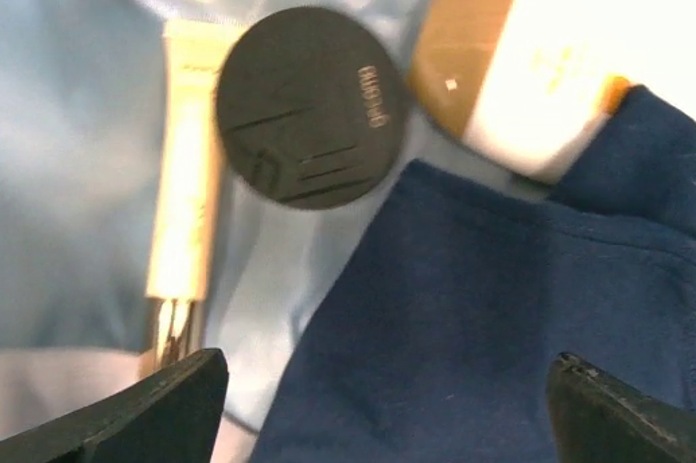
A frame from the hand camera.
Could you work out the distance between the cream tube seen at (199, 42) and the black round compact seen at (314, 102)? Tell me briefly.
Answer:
Approximately 5.1 cm.
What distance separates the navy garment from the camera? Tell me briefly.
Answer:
Roughly 15.7 cm.
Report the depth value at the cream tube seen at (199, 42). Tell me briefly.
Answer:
I'd estimate 19.6 cm.
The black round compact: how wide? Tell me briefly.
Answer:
Maybe 6.1 cm.
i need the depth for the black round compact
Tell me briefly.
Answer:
It's roughly 18.1 cm from the lens.
